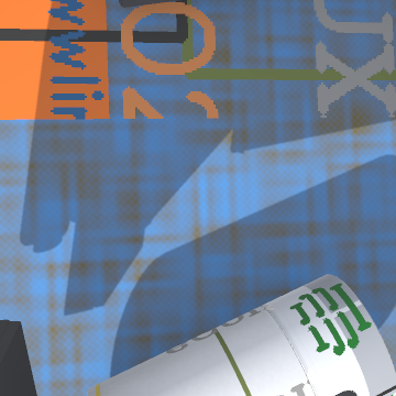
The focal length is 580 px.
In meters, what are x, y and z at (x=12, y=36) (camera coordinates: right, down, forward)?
(-0.037, -0.032, 0.116)

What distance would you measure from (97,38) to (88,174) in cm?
2.7

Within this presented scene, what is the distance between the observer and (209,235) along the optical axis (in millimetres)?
120

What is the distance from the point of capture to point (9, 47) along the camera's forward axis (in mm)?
116

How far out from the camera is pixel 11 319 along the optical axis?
11.4 cm

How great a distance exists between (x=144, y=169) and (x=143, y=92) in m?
0.02

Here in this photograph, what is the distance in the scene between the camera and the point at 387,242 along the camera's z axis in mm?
125

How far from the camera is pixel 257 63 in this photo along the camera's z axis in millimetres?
123

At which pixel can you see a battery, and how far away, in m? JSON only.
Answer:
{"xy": [274, 353], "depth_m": 0.097}

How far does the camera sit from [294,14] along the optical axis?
0.407ft

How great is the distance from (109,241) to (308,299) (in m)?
0.04

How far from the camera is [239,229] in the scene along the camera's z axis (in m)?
0.12

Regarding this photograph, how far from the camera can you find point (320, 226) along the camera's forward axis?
123 mm

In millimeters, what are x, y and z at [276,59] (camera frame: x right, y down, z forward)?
(17, -29, 123)

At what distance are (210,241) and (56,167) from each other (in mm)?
34
